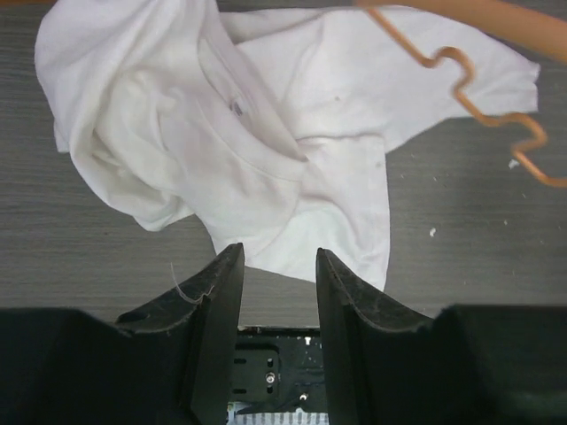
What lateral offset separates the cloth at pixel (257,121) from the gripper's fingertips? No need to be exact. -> Roughly 20 mm left for the cloth.
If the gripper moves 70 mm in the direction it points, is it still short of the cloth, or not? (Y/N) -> Y.
